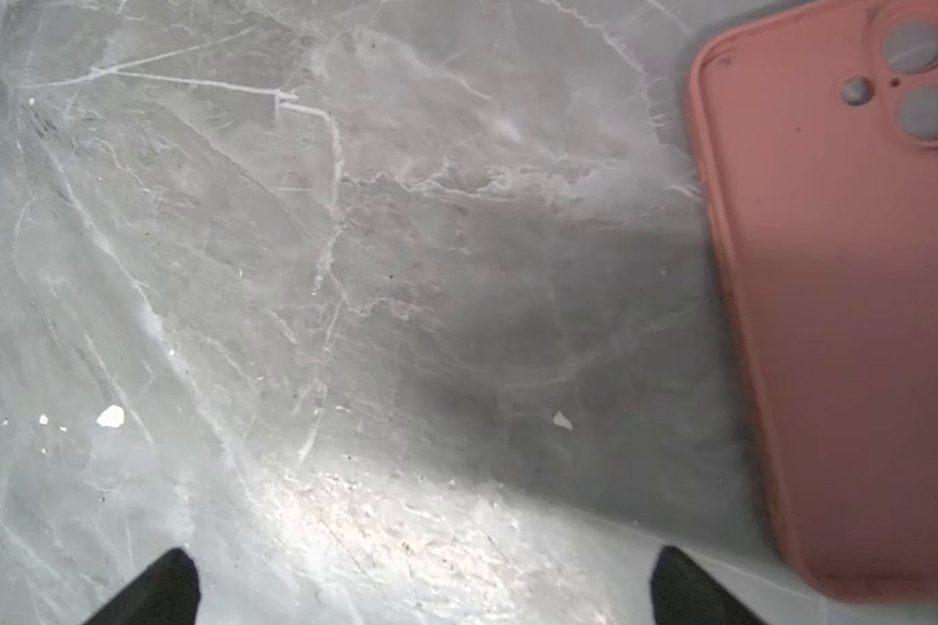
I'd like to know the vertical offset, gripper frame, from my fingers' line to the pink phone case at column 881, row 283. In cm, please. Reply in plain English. 3.6 cm up relative to the gripper axis.
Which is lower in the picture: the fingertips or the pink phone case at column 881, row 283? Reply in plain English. In the picture, the fingertips appear lower than the pink phone case at column 881, row 283.
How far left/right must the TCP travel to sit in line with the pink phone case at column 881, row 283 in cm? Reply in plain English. Best guess: 13.1 cm right.
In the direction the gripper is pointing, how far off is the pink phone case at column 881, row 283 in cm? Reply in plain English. Around 5.4 cm to go.
